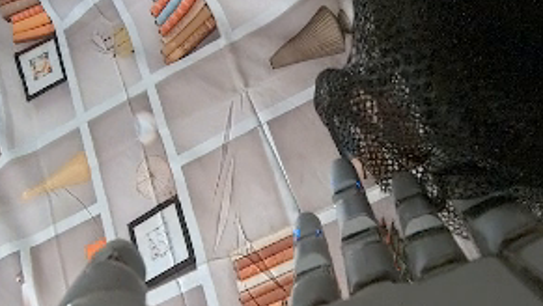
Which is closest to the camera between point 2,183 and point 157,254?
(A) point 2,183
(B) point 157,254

(B) point 157,254

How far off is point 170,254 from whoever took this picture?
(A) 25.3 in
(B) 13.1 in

(A) 25.3 in

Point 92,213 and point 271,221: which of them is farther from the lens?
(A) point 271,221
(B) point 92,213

(B) point 92,213

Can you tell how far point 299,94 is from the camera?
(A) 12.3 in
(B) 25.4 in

(B) 25.4 in

